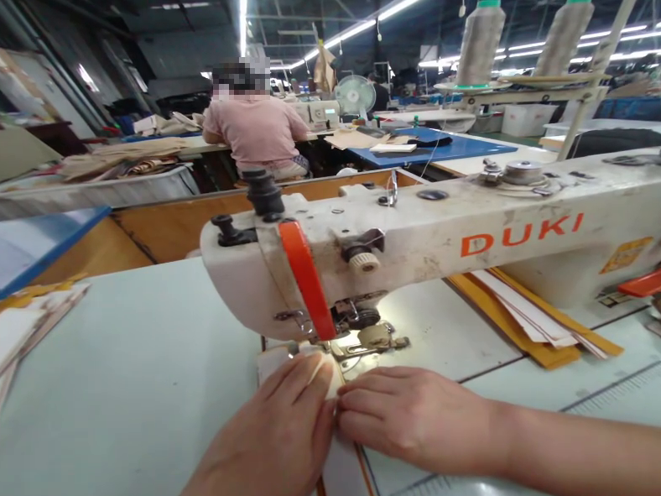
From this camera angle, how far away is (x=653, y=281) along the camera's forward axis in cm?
23.7

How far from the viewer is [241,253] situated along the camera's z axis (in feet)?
0.490

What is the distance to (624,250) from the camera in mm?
217

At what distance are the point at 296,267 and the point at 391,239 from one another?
0.219 feet

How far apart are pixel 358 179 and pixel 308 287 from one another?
38.18 inches

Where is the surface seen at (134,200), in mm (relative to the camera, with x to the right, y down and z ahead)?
(-795, -262, 1263)

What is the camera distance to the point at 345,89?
208.8 cm

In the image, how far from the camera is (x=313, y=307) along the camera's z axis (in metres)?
0.131

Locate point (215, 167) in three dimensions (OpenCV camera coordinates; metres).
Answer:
(-0.811, -0.779, 2.099)

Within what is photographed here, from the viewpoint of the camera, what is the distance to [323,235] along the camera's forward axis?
0.153 metres

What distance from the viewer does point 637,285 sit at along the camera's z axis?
236 mm

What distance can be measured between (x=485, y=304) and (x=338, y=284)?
23.1 cm

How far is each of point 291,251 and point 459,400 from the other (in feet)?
0.642

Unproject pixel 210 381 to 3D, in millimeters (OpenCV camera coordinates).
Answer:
(-116, 175, 298)

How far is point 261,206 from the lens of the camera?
17.0cm

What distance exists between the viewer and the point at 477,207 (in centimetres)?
16.1

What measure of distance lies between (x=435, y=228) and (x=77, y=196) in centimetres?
154.5
